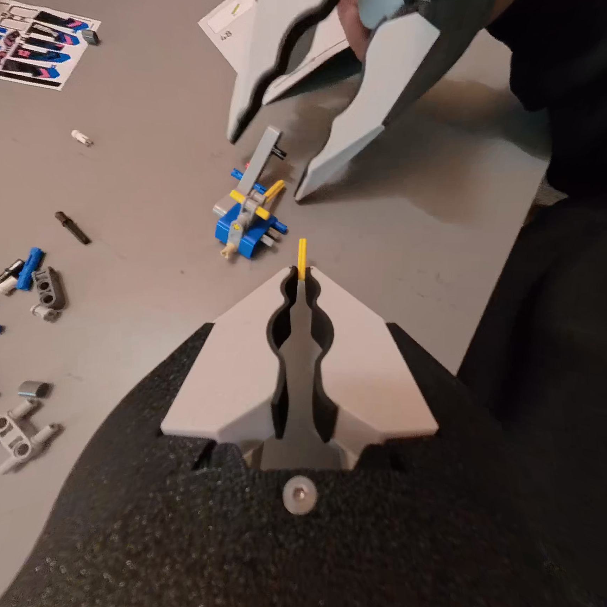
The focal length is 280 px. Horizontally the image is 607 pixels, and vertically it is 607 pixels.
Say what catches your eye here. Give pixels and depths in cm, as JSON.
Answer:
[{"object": "white paper sheet", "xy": [228, 31], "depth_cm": 22.7}, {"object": "sticker sheet", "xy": [27, 46], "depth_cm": 20.5}, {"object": "worktop", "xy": [155, 115], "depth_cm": 19.8}, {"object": "table", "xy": [147, 181], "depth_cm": 18.2}, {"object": "short yellow axle", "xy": [302, 256], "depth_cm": 15.0}]

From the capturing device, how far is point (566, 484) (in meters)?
0.13

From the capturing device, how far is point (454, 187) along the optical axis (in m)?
0.21

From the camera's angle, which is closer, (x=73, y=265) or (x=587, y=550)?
(x=587, y=550)

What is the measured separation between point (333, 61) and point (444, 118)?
0.10 metres

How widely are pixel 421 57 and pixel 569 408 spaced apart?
0.18m

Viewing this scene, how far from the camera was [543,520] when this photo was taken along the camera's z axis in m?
0.13

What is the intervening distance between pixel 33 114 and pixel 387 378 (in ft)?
0.90

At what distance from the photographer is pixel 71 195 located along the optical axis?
0.17m

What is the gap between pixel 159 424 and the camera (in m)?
0.07

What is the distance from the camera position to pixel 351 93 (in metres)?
0.23

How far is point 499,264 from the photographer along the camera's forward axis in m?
0.19

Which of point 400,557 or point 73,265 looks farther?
point 73,265

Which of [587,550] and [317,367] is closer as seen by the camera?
[317,367]

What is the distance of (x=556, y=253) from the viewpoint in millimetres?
193

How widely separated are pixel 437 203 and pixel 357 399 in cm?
17.9

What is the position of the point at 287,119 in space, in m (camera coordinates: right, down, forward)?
(-0.012, -0.137, 0.211)

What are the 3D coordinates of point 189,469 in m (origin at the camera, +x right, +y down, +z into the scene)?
(-0.023, 0.033, 0.057)
